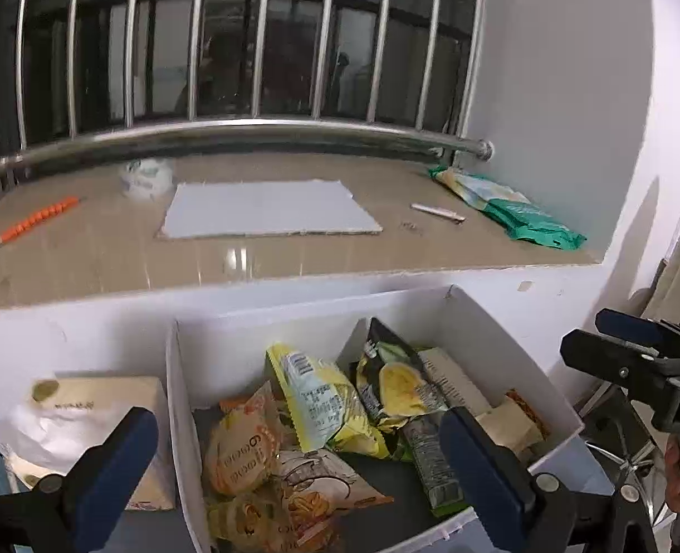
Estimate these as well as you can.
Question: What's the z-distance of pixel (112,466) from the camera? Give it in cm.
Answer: It's roughly 6.4 centimetres from the lens.

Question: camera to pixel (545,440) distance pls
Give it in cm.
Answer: 24.0 centimetres or so.

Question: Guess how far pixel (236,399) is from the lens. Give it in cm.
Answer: It's 30.6 centimetres away.

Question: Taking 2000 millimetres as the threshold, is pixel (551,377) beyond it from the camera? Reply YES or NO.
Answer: NO

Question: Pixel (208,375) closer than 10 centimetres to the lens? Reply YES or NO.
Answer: NO

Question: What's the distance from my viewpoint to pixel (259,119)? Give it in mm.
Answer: Looks like 624 millimetres.

